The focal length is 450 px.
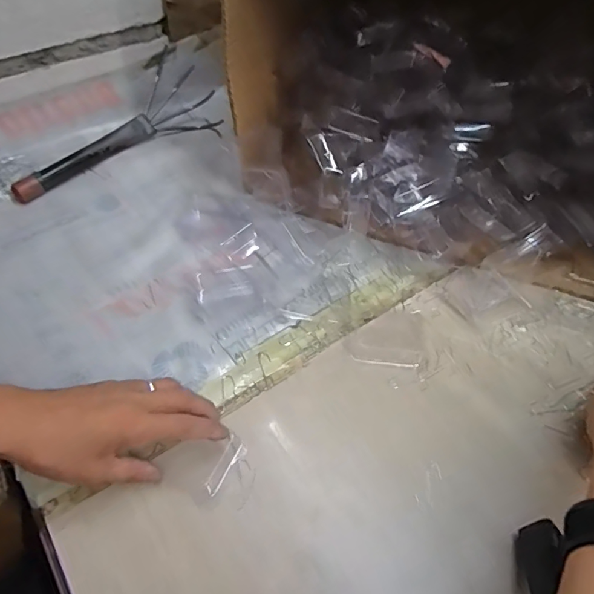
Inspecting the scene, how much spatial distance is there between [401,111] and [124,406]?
398 millimetres

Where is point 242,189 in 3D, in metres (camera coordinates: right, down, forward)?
(-0.069, -0.138, 0.572)

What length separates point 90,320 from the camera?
468mm

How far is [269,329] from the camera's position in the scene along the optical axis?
476 millimetres

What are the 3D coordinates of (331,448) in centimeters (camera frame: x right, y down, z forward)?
(3.1, 13.8, 40.8)

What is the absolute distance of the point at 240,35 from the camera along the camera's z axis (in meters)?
0.46

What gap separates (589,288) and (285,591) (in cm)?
47.0

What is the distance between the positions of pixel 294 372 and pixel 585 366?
12.08 inches

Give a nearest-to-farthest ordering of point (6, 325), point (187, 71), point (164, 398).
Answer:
point (164, 398)
point (6, 325)
point (187, 71)

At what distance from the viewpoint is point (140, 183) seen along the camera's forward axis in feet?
1.98

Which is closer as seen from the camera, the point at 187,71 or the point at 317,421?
the point at 317,421

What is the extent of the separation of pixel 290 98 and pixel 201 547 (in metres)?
0.50

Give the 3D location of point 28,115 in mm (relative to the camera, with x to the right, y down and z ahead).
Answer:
(-367, -248, 609)

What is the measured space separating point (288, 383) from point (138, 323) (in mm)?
169

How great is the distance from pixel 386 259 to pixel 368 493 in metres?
0.28

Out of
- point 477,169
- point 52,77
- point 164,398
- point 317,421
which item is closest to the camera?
point 164,398

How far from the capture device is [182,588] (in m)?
0.34

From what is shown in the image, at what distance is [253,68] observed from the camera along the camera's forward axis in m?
0.49

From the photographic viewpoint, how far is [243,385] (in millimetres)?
435

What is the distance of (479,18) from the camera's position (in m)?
0.56

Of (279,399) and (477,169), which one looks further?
(477,169)

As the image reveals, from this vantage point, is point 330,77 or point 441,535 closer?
point 441,535

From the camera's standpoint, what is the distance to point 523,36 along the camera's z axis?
0.55m
